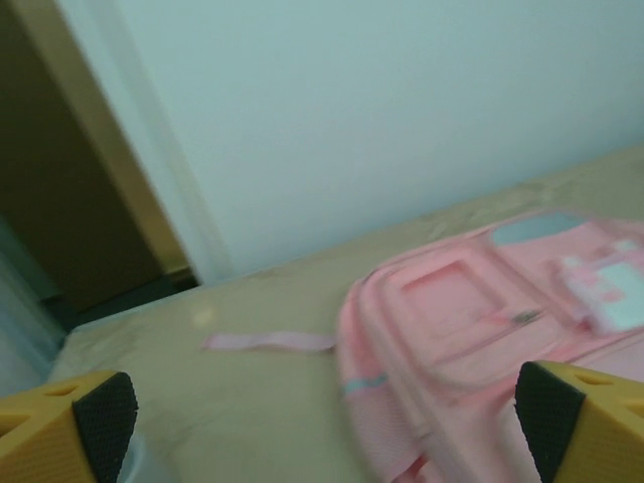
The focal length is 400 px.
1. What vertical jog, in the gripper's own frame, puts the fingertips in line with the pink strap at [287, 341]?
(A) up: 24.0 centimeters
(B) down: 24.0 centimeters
(B)
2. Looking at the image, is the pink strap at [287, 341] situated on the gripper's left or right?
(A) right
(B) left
(B)
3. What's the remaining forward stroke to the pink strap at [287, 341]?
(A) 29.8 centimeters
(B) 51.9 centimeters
(A)
